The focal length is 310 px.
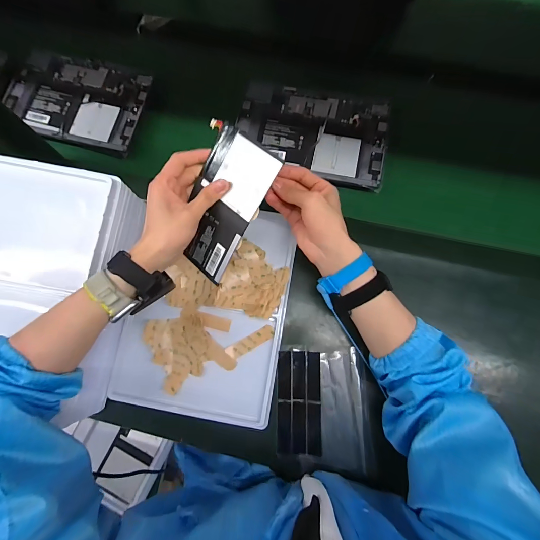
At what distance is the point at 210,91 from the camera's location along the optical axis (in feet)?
2.216

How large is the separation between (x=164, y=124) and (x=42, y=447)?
0.519m

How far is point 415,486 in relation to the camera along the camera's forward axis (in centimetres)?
32.2

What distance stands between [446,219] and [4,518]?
0.685 metres

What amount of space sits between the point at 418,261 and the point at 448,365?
18.4 centimetres

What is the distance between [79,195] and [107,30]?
50.8 centimetres

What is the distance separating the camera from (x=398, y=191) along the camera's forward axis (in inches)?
24.42

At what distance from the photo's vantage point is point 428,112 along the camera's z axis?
0.580m

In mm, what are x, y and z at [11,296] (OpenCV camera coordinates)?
(-401, 41, 479)

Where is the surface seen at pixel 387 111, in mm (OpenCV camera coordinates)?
(201, -272, 530)

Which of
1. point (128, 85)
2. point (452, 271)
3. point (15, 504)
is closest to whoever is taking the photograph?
point (15, 504)

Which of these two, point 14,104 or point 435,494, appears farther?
point 14,104

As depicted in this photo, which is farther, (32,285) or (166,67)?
(166,67)

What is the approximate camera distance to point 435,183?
0.578 meters

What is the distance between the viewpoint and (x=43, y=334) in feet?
1.064

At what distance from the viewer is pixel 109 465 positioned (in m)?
0.639

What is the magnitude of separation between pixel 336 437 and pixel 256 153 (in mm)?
398

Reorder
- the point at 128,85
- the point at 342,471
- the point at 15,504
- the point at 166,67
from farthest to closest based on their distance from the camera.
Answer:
the point at 166,67 → the point at 128,85 → the point at 342,471 → the point at 15,504

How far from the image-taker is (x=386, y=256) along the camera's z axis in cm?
50.0

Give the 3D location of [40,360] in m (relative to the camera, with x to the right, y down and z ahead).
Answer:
(-0.236, 0.094, 0.318)

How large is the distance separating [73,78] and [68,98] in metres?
0.040

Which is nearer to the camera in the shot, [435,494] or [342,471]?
[435,494]

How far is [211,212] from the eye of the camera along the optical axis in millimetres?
378
